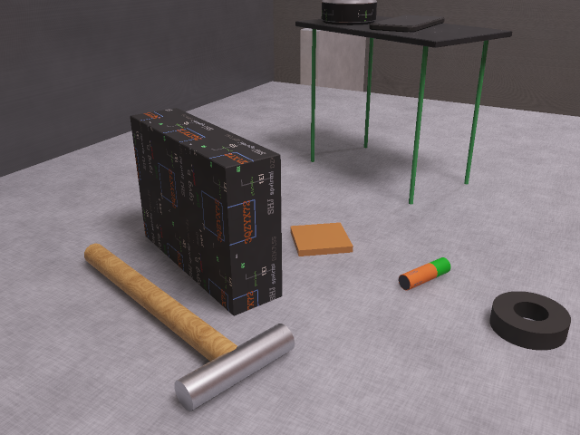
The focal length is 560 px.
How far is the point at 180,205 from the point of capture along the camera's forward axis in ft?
1.977

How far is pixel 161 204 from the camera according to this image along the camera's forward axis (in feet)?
2.127

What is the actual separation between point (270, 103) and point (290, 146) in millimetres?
334

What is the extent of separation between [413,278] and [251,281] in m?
0.176

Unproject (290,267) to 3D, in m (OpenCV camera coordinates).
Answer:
(0.001, 0.059, 0.653)

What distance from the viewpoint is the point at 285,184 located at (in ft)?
2.913

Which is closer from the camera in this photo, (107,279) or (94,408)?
(94,408)

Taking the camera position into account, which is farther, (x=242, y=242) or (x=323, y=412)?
(x=242, y=242)

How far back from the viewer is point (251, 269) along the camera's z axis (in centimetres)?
55.8

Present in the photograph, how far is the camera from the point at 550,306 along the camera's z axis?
546mm

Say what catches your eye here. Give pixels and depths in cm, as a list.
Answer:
- hammer [196,334]: 50.4 cm
- can [349,12]: 83.3 cm
- battery [424,274]: 61.0 cm

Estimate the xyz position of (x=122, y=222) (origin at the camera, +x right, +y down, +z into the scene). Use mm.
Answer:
(-228, 7, 765)

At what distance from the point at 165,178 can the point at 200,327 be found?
0.622 feet

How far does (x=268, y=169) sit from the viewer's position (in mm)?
527

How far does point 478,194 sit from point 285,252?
1.120 feet

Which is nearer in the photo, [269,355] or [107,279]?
[269,355]

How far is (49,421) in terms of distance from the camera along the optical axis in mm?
440

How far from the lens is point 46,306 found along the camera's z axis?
1.914 ft
